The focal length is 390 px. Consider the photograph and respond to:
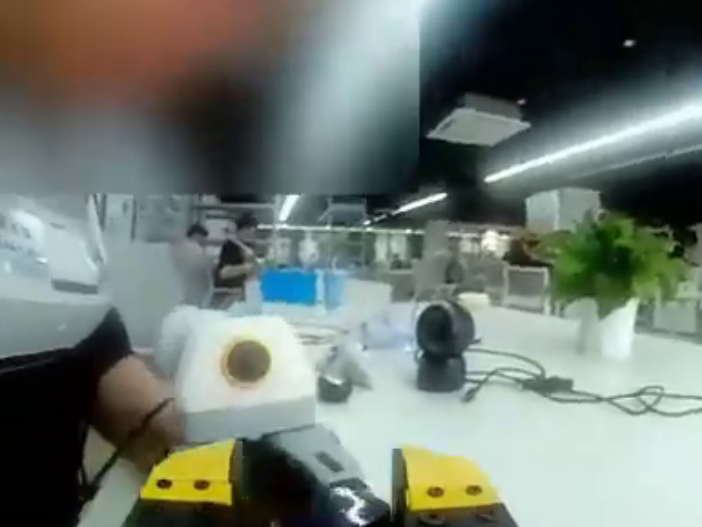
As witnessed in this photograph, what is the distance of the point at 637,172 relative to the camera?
372.1 cm

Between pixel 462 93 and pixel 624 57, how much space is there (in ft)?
5.463

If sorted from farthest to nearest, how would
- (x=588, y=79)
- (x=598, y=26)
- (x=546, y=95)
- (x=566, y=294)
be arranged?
(x=546, y=95) > (x=588, y=79) > (x=598, y=26) > (x=566, y=294)

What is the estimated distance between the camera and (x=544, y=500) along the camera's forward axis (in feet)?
0.861

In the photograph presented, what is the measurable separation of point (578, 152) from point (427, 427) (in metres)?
4.447

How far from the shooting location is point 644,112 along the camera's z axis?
277.9 centimetres

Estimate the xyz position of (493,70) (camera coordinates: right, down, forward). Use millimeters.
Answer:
(1260, -1682, 2916)

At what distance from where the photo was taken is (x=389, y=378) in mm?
634

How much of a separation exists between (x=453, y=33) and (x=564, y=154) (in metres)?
2.224

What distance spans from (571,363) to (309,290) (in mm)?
1065

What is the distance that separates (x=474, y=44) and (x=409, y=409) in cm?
301.6

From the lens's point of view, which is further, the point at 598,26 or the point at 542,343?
the point at 598,26

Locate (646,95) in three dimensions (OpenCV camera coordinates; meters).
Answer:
(2.750, -1.532, 2.533)

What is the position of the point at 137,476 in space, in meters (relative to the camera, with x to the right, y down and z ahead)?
(-0.189, 0.193, 0.269)

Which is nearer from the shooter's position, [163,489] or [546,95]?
[163,489]

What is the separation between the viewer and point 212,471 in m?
0.083

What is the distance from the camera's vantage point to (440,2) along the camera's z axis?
2.180m

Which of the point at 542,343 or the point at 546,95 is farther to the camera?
the point at 546,95

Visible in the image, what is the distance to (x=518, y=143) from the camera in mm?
4278

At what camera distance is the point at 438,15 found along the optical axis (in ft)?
7.654

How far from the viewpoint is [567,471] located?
30.4 centimetres

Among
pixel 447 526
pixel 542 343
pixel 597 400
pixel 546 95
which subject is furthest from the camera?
pixel 546 95

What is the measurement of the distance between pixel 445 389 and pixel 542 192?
4.731 metres
